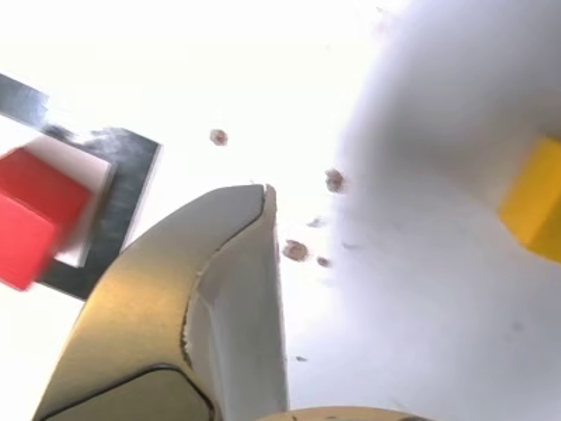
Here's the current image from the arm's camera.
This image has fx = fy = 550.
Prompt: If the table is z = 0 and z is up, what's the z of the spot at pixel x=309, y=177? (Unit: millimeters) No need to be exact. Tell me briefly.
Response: Its height is 0 mm.

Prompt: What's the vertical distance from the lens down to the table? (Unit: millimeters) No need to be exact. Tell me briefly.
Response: The camera is at 236 mm.

